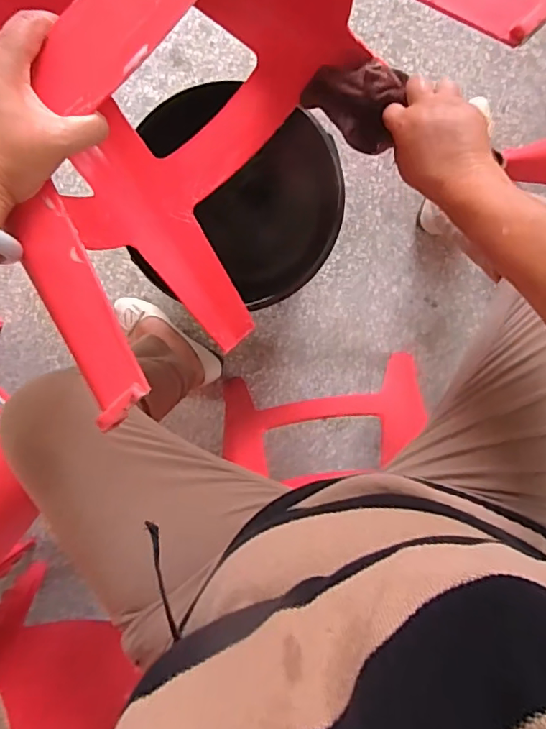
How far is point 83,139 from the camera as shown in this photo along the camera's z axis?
1.049 ft

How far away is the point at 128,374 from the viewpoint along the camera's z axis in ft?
1.097

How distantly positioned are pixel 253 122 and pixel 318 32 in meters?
0.131

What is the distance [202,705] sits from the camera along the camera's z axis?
0.871ft

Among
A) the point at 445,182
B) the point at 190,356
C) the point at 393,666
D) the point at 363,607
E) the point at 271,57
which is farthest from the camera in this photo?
the point at 190,356

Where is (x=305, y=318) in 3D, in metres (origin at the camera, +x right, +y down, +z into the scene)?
(0.062, -0.100, 1.026)

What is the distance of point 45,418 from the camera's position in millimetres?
576

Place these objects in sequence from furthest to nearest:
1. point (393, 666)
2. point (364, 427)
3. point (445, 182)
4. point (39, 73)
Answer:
1. point (364, 427)
2. point (445, 182)
3. point (39, 73)
4. point (393, 666)

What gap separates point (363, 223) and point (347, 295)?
0.140m

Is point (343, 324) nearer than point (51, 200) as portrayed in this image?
No

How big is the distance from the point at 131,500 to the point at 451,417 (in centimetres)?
33.0

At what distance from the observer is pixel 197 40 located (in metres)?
0.905

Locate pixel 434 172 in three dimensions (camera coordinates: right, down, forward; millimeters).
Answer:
(153, -186, 479)

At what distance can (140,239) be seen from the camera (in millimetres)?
610

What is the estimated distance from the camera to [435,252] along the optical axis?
0.987 metres

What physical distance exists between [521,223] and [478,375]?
6.88 inches

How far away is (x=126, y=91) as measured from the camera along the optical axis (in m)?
0.919

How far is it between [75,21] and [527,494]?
20.15 inches

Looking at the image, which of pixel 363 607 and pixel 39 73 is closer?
pixel 363 607

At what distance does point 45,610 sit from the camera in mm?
1195

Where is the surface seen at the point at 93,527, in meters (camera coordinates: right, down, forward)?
(-0.186, 0.159, 0.566)

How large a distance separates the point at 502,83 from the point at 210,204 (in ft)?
1.892

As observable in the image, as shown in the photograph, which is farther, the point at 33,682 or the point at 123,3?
the point at 33,682
